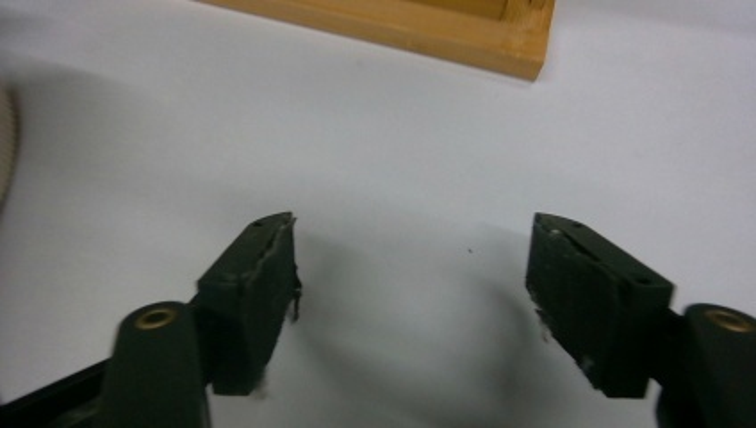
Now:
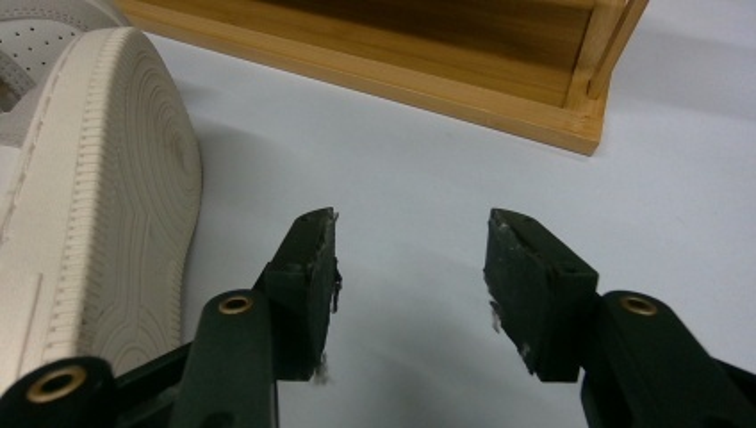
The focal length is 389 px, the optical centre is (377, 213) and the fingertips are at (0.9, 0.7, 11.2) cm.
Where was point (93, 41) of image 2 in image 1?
out of view
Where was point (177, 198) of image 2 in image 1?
out of view
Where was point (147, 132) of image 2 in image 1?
out of view
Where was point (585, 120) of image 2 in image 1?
[527, 35]
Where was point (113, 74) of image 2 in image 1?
out of view
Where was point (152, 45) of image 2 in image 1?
out of view
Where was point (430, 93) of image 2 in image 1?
[334, 10]
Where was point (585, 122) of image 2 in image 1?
[527, 37]
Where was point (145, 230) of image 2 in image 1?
out of view
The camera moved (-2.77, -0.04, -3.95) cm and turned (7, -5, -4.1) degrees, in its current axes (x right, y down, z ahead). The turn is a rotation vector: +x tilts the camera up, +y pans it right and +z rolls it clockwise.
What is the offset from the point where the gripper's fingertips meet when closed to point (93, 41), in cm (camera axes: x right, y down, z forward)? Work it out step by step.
Match in image 1: out of view, so can't triangulate
Depth by eye ≈ 12.7 cm
Right of the camera ≈ -9.4 cm
Down from the camera ≈ -5.7 cm
From the fingertips = (right, down, depth) - fingertips = (-9.4, -5.7, 12.7) - (0.9, 0.7, 11.2) = (-10.3, -6.4, 1.5) cm
If I closed now, would that point be between the fingertips? no
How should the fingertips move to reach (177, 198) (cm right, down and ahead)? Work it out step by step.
Match in image 1: out of view, so can't triangulate
Depth by eye ≈ 15.5 cm
Right of the camera = (x - centre x) * depth / focal length = (177 - 377) * 15.5 / 389 = -8.0 cm
Down from the camera = (y - centre y) * depth / focal length = (198 - 213) * 15.5 / 389 = -0.6 cm
From the fingertips = (right, down, depth) - fingertips = (-8.0, -0.6, 15.5) - (0.9, 0.7, 11.2) = (-8.9, -1.3, 4.3) cm
If I closed now, would that point be between the fingertips? no
